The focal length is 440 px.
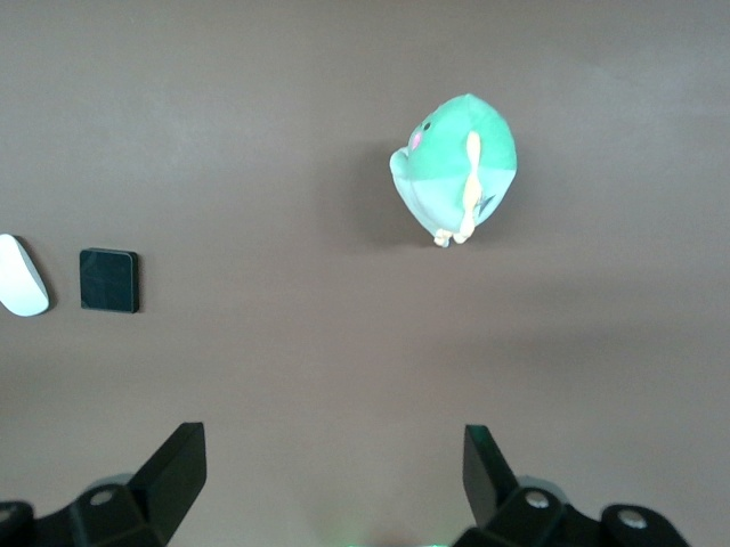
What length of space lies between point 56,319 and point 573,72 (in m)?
0.77

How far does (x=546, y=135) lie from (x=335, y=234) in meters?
0.30

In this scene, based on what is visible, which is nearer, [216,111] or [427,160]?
[427,160]

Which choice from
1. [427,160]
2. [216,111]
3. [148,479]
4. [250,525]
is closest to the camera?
[148,479]

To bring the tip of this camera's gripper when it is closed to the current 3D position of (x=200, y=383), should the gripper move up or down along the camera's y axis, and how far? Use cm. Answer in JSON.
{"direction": "down", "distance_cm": 9.5}

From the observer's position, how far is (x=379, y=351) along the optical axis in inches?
24.23

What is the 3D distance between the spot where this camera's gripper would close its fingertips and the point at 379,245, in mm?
437

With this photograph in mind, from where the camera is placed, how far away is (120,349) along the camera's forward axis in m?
0.62

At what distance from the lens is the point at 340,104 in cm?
55.6

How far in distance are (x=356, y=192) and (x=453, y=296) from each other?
191mm

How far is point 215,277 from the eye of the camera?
600 millimetres

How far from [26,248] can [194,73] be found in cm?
33.3

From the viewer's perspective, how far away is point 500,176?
1.322ft

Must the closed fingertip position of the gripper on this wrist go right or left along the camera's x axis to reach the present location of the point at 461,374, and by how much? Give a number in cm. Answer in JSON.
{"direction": "right", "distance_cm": 14.2}

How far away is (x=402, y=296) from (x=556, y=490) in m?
0.38

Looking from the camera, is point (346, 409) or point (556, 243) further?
point (346, 409)

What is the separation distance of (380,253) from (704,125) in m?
0.44

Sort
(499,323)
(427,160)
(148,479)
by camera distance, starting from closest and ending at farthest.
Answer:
1. (148,479)
2. (427,160)
3. (499,323)

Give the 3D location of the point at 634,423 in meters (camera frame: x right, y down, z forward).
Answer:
(0.383, 0.213, 0.628)

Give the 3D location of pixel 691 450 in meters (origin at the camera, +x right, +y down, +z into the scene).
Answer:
(0.469, 0.255, 0.633)

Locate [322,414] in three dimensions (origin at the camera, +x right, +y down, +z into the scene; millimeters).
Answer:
(-66, 200, 635)

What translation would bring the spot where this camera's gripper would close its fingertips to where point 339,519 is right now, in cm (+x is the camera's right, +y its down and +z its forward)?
(-3.3, 31.1, 50.3)

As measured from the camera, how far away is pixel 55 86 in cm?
55.8

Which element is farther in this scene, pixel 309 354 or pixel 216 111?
pixel 309 354

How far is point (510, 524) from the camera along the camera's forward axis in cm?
9.6

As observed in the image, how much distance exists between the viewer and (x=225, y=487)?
2.165ft

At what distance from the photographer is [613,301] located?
0.60 metres
